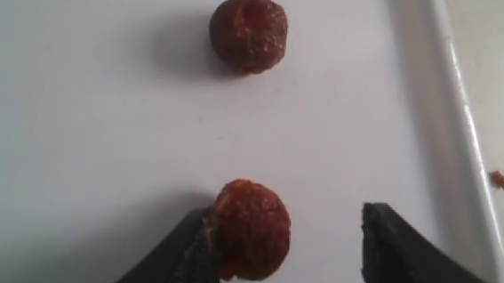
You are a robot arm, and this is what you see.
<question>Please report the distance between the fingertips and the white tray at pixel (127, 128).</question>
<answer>My estimate: 6.3 cm.</answer>
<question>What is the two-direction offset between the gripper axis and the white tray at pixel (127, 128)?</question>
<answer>It's 5.2 cm to the left and 2.0 cm up in the gripper's frame.</answer>
